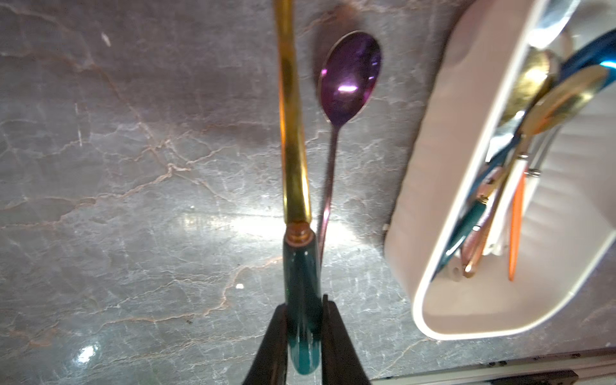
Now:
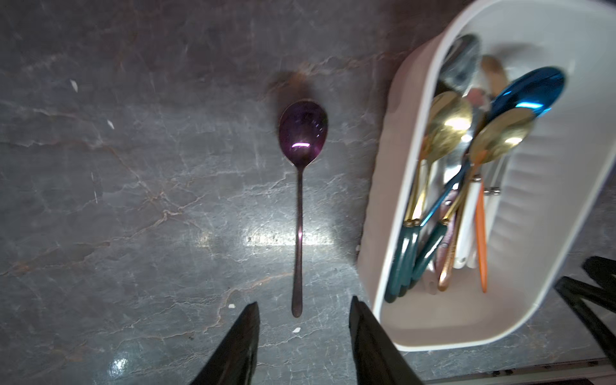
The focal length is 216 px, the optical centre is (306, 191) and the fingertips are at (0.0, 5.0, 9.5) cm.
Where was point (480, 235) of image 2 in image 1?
[515, 219]
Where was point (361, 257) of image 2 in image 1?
[393, 236]
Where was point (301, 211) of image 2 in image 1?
[331, 179]
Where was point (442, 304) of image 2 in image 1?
[468, 292]
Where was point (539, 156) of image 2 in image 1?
[588, 137]
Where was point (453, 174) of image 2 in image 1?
[501, 148]
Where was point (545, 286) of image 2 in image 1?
[584, 276]
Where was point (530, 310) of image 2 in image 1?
[563, 301]
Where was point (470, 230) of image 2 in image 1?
[504, 214]
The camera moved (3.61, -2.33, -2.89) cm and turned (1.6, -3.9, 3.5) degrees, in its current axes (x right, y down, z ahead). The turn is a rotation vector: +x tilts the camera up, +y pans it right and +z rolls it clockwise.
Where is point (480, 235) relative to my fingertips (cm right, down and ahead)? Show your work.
Same point in image 1: (515, 219)
Lens distortion: small
Without the rotation = (515, 219) rotated by (-1.6, 3.9, -3.5) degrees = (548, 213)
Shift in x = 548 − 480 = 68 px
Pixels from centre = 548 − 306 = 242 px
Depth = (focal length × move right − pixels from centre × move ahead) / shift = (216 × 3.61 − 242 × (-2.89)) / 68 = (779.76 − (-699.38)) / 68 = 1479.14 / 68 = 21.8 cm
Right of the camera ≈ 17.6 cm
Down from the camera ≈ 4.2 cm
From the fingertips = (right, down, depth) − fingertips = (17.6, 4.2, 21.8) − (0.0, 5.0, 9.5) = (17.6, -0.8, 12.3) cm
Between the fingers? no
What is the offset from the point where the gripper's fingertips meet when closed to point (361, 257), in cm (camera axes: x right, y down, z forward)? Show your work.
Same point in image 1: (393, 236)
Lens distortion: small
Without the rotation = (393, 236) rotated by (-1.6, 3.9, -3.5) degrees = (414, 238)
Shift in x = 414 − 361 = 53 px
Pixels from centre = 414 − 306 = 108 px
Depth = (focal length × move right − pixels from centre × move ahead) / shift = (216 × 3.61 − 108 × (-2.89)) / 53 = (779.76 − (-312.12)) / 53 = 1091.88 / 53 = 20.6 cm
Right of the camera ≈ 5.3 cm
Down from the camera ≈ 5.9 cm
From the fingertips = (right, down, depth) − fingertips = (5.3, 5.9, 20.6) − (0.0, 5.0, 9.5) = (5.3, 0.9, 11.1) cm
Between the fingers? no
